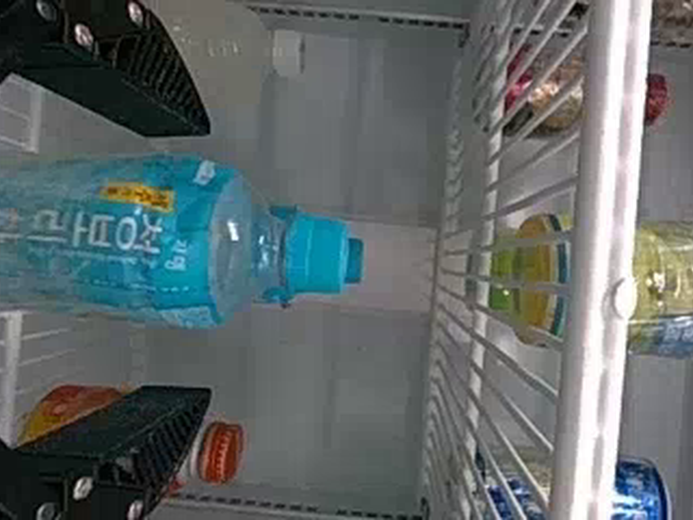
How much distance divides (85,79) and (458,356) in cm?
33.8

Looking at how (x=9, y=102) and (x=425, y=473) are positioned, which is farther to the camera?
(x=425, y=473)

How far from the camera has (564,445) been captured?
0.387 ft

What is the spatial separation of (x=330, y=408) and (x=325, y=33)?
373 millimetres

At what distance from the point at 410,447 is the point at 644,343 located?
1.109ft

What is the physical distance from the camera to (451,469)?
0.321m

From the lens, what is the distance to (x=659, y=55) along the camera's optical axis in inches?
17.04

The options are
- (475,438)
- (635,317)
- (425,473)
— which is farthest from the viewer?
(425,473)

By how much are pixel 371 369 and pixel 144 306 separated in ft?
1.070

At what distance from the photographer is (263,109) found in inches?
18.79

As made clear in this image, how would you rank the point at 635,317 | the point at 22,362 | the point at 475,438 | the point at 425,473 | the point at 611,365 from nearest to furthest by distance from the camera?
the point at 611,365, the point at 635,317, the point at 475,438, the point at 22,362, the point at 425,473

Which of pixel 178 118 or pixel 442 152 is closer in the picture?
pixel 178 118

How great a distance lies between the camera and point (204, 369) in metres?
0.482

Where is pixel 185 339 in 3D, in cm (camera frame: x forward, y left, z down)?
(48.2, 16.0, 7.9)

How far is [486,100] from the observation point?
0.314 m

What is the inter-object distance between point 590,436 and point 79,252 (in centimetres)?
16.8

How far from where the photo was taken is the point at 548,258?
0.177 metres

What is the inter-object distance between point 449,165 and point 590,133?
337 millimetres

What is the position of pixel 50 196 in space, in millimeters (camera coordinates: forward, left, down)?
(170, 103, -22)

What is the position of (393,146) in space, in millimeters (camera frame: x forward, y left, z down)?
(466, -47, -113)

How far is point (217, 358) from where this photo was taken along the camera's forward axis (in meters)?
0.481

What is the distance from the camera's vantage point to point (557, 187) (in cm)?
16.1

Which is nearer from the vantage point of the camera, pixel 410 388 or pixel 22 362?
pixel 22 362
